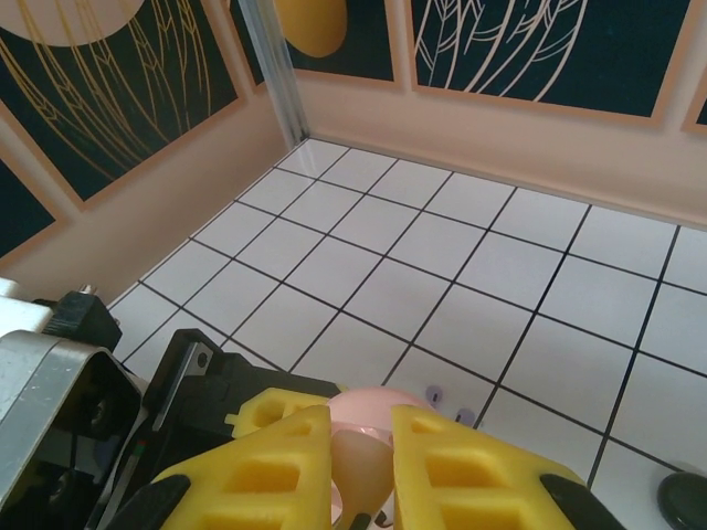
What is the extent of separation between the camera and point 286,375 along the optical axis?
15.8 centimetres

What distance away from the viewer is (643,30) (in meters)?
0.446

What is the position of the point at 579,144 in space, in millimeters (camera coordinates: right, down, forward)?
(295, -164, 565)

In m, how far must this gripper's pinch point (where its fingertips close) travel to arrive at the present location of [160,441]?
0.088

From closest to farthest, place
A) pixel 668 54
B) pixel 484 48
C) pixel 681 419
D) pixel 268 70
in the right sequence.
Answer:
1. pixel 681 419
2. pixel 668 54
3. pixel 484 48
4. pixel 268 70

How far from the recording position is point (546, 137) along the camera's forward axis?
58.6cm

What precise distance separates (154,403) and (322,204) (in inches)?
21.52

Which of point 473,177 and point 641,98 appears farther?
point 473,177

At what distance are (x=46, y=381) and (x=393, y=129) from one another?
0.712 m

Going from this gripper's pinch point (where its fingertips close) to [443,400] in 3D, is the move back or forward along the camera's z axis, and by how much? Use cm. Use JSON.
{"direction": "forward", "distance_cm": 33.9}

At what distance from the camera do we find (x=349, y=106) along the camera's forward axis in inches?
30.11

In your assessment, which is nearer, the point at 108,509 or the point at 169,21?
the point at 108,509

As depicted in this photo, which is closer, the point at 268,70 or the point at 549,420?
the point at 549,420

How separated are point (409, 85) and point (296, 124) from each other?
0.903 ft

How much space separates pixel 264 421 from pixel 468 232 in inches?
18.96

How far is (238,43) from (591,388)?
71.6 cm

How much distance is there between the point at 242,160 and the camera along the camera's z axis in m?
0.803

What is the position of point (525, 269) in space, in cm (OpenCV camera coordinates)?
(20.6, 0.0, 52.2)

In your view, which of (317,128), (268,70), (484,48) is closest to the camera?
(484,48)

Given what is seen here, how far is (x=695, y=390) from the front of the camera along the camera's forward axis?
39.3 cm

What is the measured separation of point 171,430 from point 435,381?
1.114ft

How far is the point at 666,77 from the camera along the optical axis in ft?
1.514

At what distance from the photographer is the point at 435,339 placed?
481 mm

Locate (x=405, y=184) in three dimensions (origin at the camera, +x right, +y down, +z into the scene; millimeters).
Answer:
(82, -131, 677)

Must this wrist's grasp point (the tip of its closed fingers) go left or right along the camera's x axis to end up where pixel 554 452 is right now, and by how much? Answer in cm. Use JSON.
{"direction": "right", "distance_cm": 17.5}

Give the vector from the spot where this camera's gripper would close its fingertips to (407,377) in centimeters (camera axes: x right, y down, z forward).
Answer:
(5.4, 7.8, 36.3)

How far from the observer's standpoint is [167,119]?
2.194 ft
